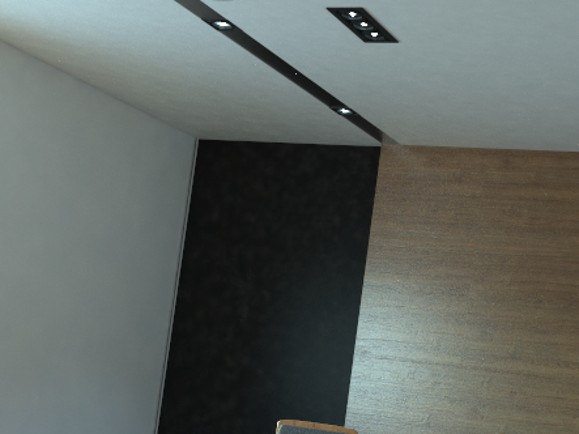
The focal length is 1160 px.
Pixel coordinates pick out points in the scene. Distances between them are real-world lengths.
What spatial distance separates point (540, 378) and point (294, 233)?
292cm

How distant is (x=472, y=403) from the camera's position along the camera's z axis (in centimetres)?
1027

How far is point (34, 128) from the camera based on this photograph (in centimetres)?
1005

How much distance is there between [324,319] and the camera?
441 inches

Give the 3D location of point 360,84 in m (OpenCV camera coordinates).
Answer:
(0.56, -1.04, 9.25)

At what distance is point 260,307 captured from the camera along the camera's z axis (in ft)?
37.9

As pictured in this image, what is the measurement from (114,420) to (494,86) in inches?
197

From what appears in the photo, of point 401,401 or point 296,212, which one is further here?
point 296,212

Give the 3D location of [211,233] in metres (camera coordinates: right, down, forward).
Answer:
(-0.79, 0.17, 11.96)

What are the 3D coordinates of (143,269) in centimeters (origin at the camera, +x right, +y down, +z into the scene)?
(-142, 53, 1152)

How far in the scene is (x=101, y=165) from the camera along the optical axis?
10.9 m

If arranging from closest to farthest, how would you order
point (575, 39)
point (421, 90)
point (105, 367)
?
point (575, 39) < point (421, 90) < point (105, 367)

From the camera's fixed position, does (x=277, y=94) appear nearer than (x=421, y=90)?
No

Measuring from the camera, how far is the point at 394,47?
8.20 m

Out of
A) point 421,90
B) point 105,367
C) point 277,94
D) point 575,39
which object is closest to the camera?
point 575,39

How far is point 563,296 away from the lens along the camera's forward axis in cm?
1010

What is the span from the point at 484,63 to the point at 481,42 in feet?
1.48

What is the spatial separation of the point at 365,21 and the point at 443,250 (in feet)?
11.4

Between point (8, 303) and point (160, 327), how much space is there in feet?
7.42

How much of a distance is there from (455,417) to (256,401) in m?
2.10

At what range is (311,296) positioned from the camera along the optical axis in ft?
37.2

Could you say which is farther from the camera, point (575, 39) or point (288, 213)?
point (288, 213)

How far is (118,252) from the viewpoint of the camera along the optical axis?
11.1m
